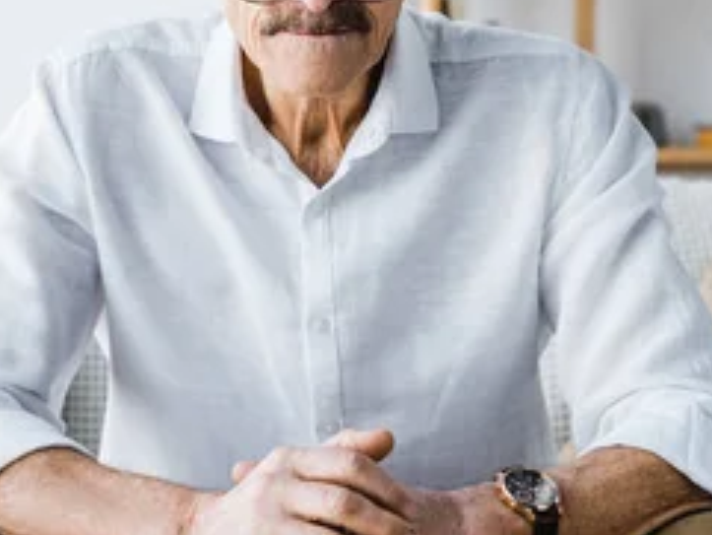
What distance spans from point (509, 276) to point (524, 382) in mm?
105

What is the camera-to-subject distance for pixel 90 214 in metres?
1.98

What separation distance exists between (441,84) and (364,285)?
0.75ft

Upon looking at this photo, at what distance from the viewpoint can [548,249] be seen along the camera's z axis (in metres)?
2.00

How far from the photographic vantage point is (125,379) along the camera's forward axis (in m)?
2.01

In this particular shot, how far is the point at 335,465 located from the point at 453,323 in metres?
0.45

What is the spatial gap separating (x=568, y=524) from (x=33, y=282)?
531 mm

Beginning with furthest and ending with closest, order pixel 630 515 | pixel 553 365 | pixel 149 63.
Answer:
pixel 553 365
pixel 149 63
pixel 630 515

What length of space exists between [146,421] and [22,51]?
78.6 inches

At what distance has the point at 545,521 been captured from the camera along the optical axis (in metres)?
1.69

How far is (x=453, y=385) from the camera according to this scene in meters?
1.98

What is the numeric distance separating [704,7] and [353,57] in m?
2.22

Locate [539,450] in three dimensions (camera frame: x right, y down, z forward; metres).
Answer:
(0.17, 0.17, 2.05)

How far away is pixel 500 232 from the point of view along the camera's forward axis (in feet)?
6.59

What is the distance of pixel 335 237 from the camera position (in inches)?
78.2

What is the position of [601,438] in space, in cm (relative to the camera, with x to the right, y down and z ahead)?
(21, 15, 187)

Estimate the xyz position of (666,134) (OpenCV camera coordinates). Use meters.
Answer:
(0.57, -0.24, 3.93)

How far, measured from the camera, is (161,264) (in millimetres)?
1992

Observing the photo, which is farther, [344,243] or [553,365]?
[553,365]

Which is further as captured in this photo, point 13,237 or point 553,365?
point 553,365

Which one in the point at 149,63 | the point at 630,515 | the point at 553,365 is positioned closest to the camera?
the point at 630,515

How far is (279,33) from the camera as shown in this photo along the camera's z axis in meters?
1.87
